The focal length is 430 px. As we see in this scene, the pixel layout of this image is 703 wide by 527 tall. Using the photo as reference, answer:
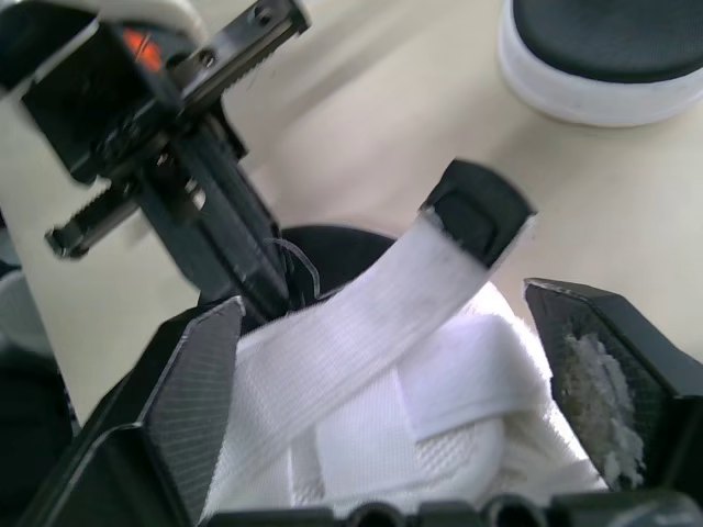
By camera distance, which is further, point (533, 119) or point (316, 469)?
point (533, 119)

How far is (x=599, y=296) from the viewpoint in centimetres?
7.7

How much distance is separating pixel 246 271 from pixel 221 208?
2.0 centimetres

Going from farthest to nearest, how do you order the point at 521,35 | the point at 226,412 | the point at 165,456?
the point at 521,35 > the point at 226,412 > the point at 165,456

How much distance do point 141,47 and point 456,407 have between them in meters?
0.120

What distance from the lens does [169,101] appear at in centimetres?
11.1

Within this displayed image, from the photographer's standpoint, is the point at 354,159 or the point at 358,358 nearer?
the point at 358,358

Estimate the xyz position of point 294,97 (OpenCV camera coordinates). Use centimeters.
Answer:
(-2.5, -7.3, 18.0)

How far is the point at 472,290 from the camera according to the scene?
0.342 ft

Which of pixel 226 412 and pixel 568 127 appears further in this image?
pixel 568 127

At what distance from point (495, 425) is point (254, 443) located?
5.5cm

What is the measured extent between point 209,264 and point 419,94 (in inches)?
4.06

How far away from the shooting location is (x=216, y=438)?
0.081 m

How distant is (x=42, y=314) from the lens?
177mm

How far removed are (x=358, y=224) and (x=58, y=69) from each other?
0.096m

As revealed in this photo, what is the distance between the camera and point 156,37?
0.395 ft

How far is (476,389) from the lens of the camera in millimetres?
95

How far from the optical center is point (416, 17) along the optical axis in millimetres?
175

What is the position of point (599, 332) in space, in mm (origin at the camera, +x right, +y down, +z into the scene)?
(42, 11, 72)

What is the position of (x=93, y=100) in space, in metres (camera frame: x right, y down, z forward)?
(-0.068, -0.044, 0.110)

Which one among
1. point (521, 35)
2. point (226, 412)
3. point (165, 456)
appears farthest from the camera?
point (521, 35)

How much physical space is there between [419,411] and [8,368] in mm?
355

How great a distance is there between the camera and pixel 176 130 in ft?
0.395
